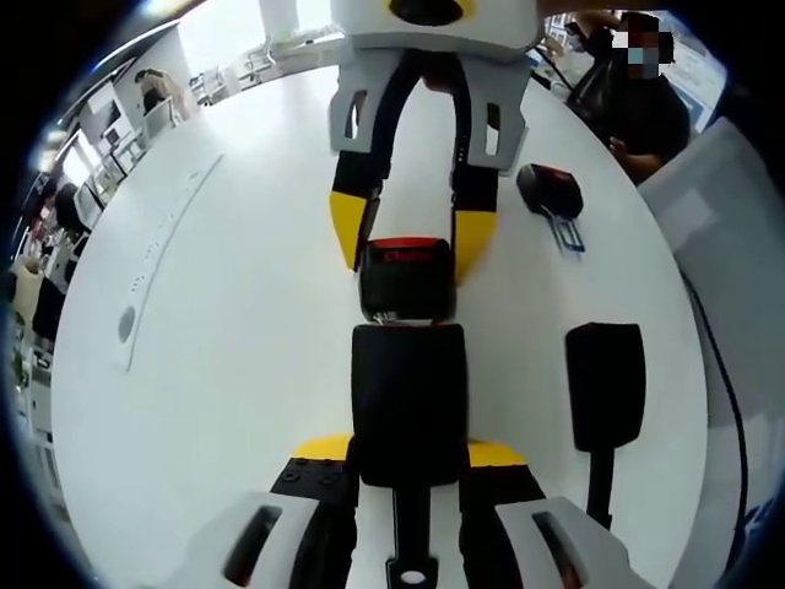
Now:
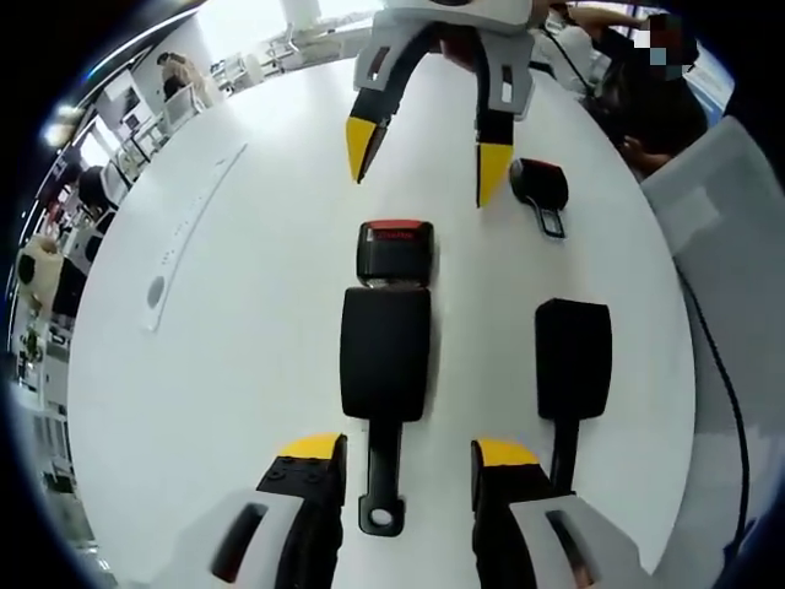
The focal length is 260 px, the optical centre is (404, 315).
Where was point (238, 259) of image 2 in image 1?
[213, 288]
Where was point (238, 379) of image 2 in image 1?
[224, 435]
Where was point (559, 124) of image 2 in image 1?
[554, 129]
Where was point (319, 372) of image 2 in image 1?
[321, 427]
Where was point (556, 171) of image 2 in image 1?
[568, 177]
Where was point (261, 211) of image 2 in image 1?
[238, 230]
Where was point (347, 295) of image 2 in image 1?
[357, 332]
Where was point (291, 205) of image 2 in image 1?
[271, 222]
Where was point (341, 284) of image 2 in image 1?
[339, 317]
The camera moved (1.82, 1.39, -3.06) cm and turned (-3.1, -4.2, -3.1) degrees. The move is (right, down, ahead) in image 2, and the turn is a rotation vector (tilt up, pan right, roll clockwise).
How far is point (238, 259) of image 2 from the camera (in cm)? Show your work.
In image 1: (213, 288)
Lens distortion: too large to triangulate
Estimated depth ≈ 20.2 cm
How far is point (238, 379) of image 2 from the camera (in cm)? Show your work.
In image 1: (224, 435)
Lens distortion: too large to triangulate
Estimated depth ≈ 16.5 cm
